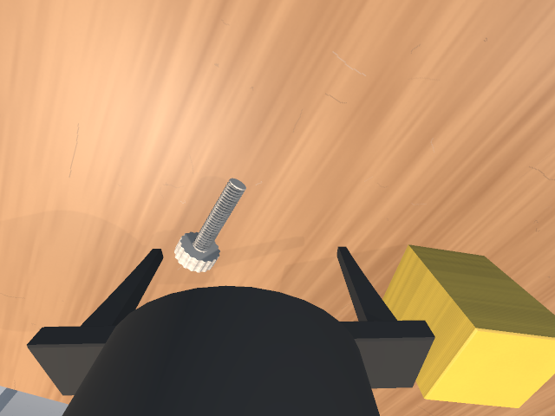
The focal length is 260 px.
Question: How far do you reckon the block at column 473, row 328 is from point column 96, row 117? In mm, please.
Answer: Somewhere around 158 millimeters.

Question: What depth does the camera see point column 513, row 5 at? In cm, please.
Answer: Approximately 8.8 centimeters.

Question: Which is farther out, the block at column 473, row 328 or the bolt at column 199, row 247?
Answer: The bolt is the farther one.

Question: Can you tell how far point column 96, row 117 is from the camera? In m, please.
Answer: 0.103 meters, roughly.

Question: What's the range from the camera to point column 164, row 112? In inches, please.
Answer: About 4.0 inches.

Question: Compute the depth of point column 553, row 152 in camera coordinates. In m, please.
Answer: Looks like 0.110 meters.

